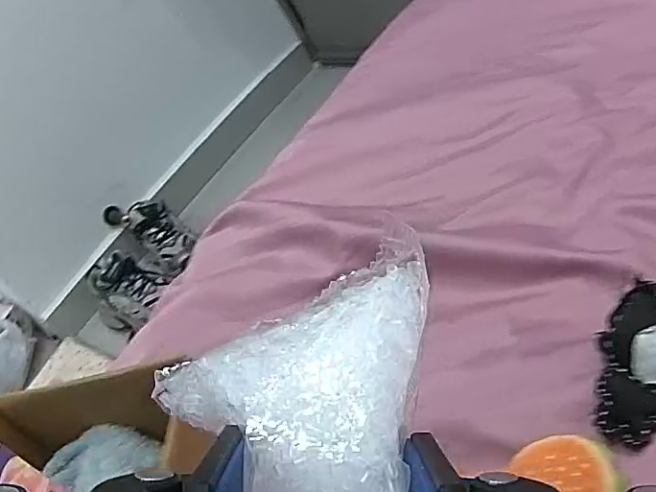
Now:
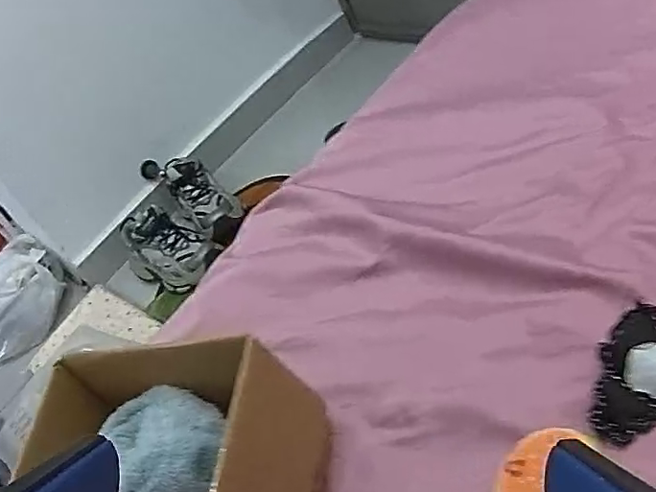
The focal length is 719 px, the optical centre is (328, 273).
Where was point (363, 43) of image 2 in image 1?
[323, 70]
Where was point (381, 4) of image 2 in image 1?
[338, 28]
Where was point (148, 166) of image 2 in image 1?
[110, 212]
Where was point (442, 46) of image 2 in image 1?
[393, 45]
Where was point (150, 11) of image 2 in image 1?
[102, 52]
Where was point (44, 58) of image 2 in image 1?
out of view
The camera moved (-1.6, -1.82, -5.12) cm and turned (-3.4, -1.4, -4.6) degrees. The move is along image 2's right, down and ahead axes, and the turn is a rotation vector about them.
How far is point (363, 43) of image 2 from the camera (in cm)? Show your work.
In image 1: (323, 70)
Lens distortion: too large to triangulate
Depth ≈ 172.3 cm
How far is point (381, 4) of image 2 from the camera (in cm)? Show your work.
In image 1: (338, 28)
Lens distortion: too large to triangulate
Depth ≈ 163.0 cm
